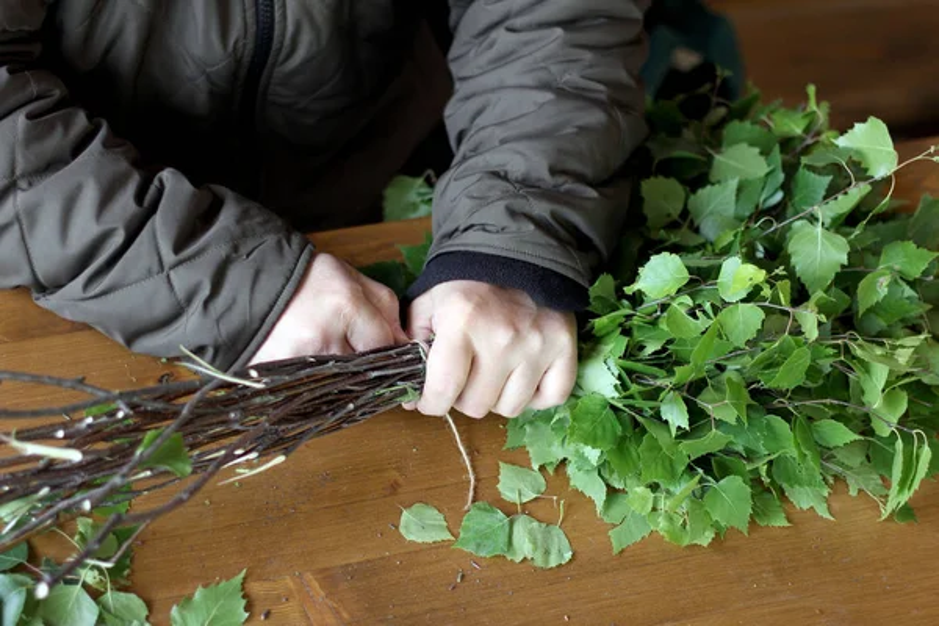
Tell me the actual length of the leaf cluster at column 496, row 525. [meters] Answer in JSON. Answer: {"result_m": 0.088}
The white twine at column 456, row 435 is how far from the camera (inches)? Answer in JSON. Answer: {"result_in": 33.1}
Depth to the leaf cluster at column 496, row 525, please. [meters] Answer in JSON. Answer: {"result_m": 0.799}
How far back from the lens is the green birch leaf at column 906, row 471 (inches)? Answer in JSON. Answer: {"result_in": 32.0}
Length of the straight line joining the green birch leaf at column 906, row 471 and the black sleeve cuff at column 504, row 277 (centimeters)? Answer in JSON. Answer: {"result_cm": 24.8}
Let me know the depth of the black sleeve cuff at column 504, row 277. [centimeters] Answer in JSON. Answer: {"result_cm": 82.2}
